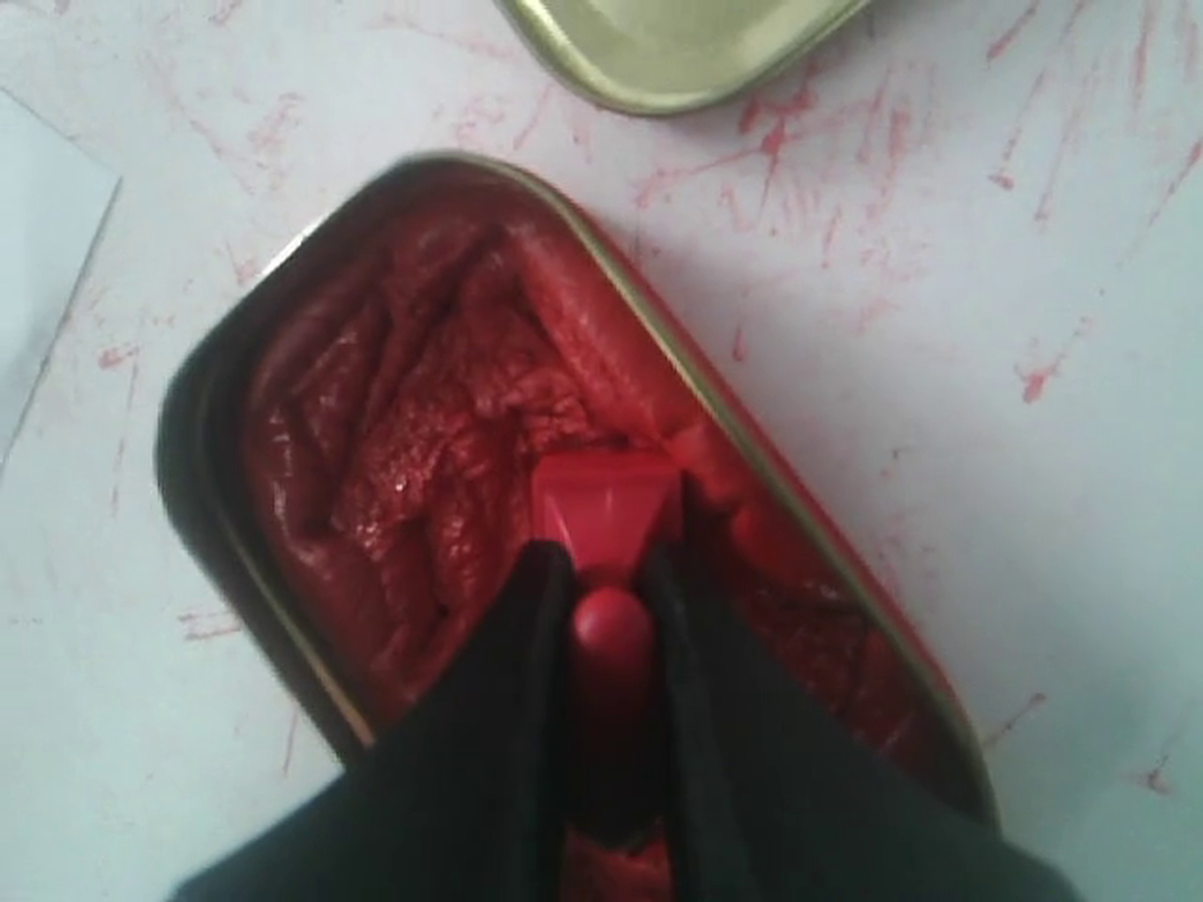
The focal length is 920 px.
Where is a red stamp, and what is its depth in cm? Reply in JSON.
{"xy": [604, 504], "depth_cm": 11.0}
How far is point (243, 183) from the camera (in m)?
0.168
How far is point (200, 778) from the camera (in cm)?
17.9
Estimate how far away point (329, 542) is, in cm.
14.1
